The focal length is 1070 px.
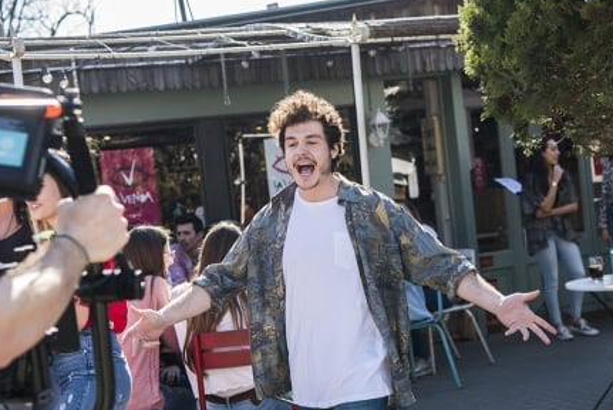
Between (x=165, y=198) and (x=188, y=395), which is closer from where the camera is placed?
(x=188, y=395)

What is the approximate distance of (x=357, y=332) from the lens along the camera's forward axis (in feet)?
13.8

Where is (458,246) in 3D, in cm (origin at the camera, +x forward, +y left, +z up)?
(1169, -167, -46)

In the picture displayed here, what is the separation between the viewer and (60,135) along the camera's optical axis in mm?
2135

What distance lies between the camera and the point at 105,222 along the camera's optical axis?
2045 millimetres

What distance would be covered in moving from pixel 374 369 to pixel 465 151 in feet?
25.5

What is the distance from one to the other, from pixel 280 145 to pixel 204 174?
6.29m

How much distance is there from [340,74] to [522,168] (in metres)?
2.57

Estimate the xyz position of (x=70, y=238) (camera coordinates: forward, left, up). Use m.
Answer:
(1.99, 0.44, -0.06)

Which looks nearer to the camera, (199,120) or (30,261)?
(30,261)

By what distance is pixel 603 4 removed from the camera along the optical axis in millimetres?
4217

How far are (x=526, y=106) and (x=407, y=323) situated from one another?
3.67 ft

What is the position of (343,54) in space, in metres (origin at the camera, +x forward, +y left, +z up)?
(10.90, -0.38, 1.53)

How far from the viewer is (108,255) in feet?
6.67

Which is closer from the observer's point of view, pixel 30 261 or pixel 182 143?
pixel 30 261

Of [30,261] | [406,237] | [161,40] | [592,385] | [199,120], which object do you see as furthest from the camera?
[199,120]

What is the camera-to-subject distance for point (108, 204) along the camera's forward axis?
6.85 ft

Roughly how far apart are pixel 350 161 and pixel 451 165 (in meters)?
1.14

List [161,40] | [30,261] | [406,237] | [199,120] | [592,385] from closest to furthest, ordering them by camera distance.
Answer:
[30,261]
[406,237]
[161,40]
[592,385]
[199,120]

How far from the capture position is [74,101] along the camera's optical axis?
213 centimetres

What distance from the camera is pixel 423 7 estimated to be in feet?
37.6

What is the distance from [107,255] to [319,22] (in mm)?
9215

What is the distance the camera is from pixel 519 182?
11.8m
